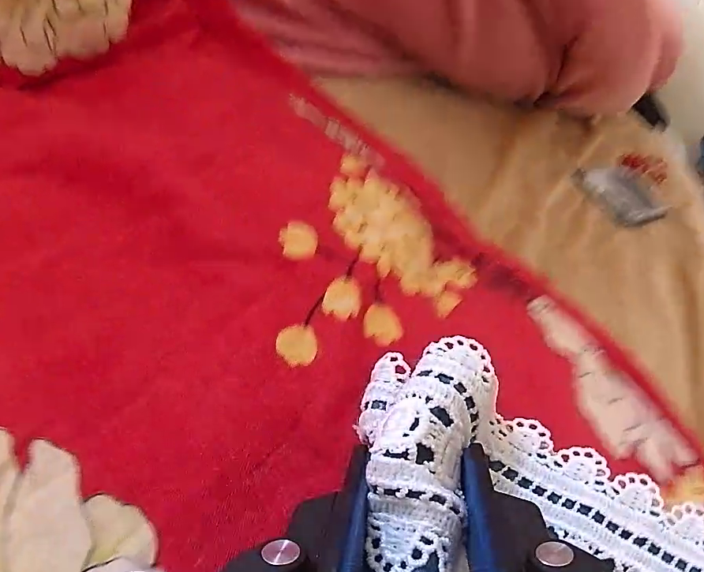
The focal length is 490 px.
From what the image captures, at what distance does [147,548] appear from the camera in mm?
117

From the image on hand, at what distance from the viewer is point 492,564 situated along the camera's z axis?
0.227ft

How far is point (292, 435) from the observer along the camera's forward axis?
156mm

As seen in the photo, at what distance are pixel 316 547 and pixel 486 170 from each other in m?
0.31

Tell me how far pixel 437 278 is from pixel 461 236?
0.169ft

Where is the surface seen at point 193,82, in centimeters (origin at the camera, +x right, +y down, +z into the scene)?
(-9.4, -11.9, 25.6)

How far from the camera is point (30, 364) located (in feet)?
0.45

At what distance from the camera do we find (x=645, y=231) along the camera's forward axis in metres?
0.40

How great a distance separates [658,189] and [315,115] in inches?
18.09

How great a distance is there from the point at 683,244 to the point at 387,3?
363 mm

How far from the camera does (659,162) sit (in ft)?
1.91

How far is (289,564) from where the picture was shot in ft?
0.23

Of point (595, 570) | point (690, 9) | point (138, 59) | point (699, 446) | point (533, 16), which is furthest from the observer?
point (690, 9)

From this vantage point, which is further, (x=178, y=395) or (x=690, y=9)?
(x=690, y=9)

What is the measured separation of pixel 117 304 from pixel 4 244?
0.06 meters

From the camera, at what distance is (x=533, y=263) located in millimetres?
282

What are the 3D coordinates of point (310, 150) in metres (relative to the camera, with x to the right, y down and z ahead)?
(-0.023, -0.072, 0.251)

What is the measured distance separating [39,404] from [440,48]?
364 millimetres

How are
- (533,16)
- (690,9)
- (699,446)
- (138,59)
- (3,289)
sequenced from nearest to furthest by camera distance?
(3,289), (699,446), (138,59), (533,16), (690,9)

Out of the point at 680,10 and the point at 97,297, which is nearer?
the point at 97,297

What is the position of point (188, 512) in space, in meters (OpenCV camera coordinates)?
(-0.051, 0.065, 0.128)

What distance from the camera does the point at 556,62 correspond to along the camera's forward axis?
0.37 m

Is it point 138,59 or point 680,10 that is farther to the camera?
point 680,10
